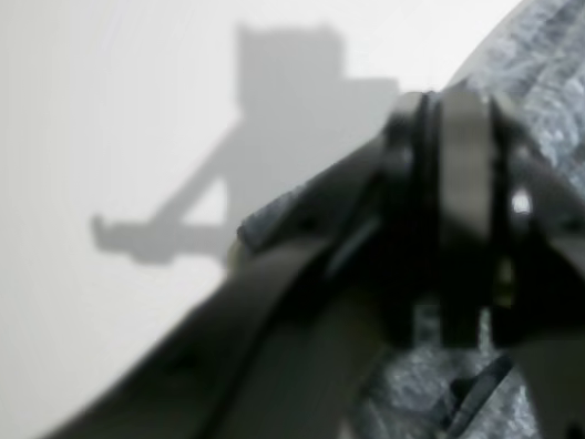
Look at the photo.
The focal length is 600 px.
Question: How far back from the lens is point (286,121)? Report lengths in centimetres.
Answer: 24.2 cm

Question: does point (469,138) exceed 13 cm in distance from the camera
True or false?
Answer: false

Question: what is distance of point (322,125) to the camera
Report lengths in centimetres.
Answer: 23.6 cm

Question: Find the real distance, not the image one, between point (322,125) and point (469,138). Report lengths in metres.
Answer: 0.143 m

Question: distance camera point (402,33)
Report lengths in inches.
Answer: 8.7 in

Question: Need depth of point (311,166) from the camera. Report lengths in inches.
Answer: 9.5 in

